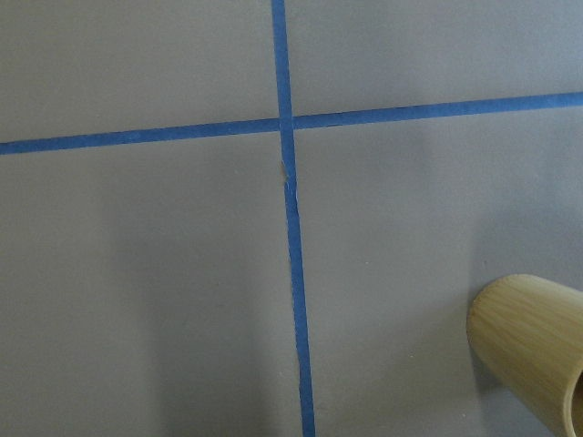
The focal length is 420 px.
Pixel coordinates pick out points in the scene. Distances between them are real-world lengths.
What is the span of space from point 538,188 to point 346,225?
0.149 meters

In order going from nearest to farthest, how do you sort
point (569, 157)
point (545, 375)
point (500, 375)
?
point (545, 375) < point (500, 375) < point (569, 157)

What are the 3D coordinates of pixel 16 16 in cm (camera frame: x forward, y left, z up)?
(32.9, 21.7, 15.8)

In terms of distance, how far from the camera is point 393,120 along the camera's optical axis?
0.322m

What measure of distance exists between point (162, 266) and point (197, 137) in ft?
0.344

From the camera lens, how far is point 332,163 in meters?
0.325

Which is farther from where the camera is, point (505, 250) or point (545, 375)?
point (505, 250)

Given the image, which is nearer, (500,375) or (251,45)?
(500,375)

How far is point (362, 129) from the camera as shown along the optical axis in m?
0.324

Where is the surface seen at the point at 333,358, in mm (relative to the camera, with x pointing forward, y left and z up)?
(332, -32, -111)

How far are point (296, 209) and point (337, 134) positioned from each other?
0.217 ft

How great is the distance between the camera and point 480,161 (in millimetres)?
321

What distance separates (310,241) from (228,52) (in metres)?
0.160

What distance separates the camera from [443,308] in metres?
0.327

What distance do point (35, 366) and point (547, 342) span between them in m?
0.368

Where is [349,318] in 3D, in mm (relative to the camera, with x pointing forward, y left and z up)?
(330, -44, -79)

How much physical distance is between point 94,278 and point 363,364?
225 millimetres

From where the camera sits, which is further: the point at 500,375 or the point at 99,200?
the point at 99,200

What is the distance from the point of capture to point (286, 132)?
0.326m

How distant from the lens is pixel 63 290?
13.28 inches

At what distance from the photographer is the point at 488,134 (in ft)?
1.051

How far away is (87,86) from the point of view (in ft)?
1.081

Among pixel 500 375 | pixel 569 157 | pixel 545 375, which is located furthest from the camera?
pixel 569 157
